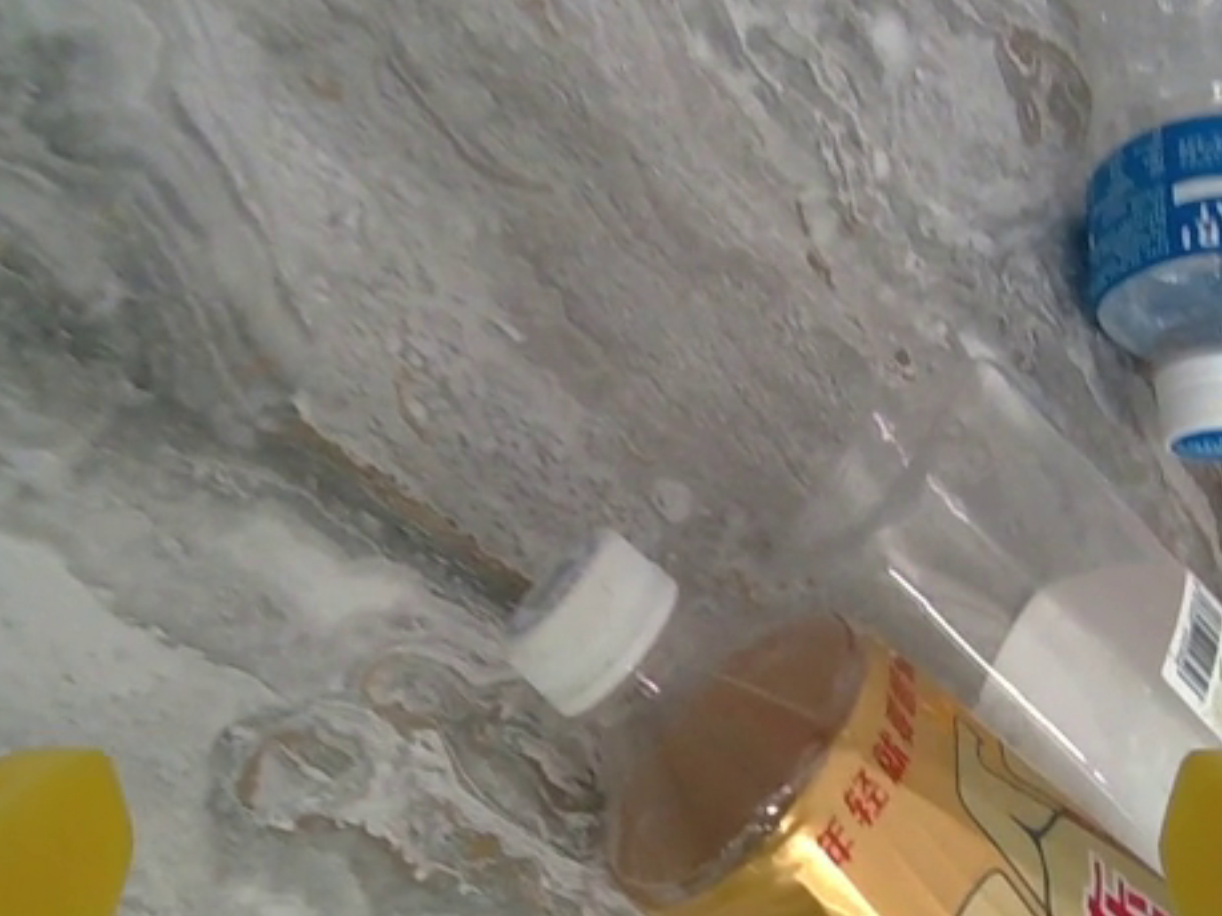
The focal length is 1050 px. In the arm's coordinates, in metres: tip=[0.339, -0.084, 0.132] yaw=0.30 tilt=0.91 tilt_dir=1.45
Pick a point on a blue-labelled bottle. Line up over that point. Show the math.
Blue-labelled bottle: pixel (1210, 187)
Going straight down, the gripper lands at: (345, 808)
Offset right in the picture ~ 0.203 m
Offset up in the picture ~ 0.157 m
Picture right, in the arm's axes = (cos(yaw), sin(yaw)) = (cos(0.30), sin(0.30)) = (0.955, 0.296)
Picture up, in the arm's axes = (-sin(yaw), cos(yaw)) = (-0.296, 0.955)
Move = offset right * picture right + offset up * picture up = 0.203 * (0.955, 0.296) + 0.157 * (-0.296, 0.955) = (0.147, 0.210) m
Goal = tip + move = (0.339, -0.084) + (0.147, 0.210) = (0.486, 0.126) m
Distance to move = sqrt(0.147**2 + 0.210**2) = 0.256 m
Lined up before the move (within 0.02 m)? 0.256 >= 0.02, so no
